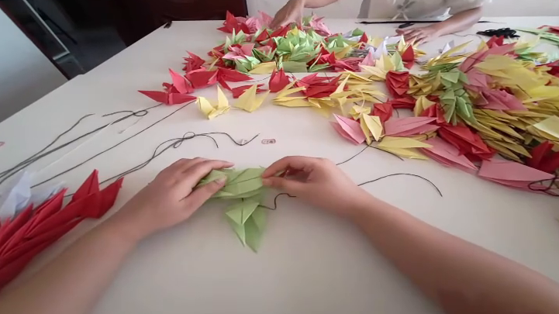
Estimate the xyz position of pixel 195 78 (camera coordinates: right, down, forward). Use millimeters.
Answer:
(-174, -216, 482)

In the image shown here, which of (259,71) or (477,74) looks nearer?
(477,74)

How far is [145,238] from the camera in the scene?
27.0 cm

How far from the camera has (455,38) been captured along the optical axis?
68.0 centimetres

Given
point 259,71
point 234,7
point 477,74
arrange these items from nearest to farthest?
point 477,74, point 259,71, point 234,7

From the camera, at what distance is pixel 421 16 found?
0.822 m

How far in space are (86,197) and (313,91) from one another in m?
0.403

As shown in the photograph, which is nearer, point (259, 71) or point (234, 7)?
point (259, 71)

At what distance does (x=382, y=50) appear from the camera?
20.78 inches

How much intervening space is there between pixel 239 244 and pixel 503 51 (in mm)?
558

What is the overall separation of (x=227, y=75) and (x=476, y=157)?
49.0 cm

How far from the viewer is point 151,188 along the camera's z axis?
286 mm

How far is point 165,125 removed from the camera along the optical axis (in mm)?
430

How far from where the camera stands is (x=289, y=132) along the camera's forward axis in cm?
40.3

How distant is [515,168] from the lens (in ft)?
1.019

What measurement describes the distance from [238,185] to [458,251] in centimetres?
21.9

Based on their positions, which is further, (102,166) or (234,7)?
(234,7)

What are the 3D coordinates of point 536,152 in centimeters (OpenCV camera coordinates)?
(33.5, -0.8, 30.8)

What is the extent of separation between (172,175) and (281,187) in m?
0.124

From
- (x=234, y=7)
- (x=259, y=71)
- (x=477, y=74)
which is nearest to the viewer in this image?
(x=477, y=74)

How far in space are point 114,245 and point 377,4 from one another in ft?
3.828

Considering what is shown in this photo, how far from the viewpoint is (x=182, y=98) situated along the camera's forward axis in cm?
46.8

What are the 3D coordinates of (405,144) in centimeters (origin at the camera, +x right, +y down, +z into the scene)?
(18.3, -2.6, 35.0)
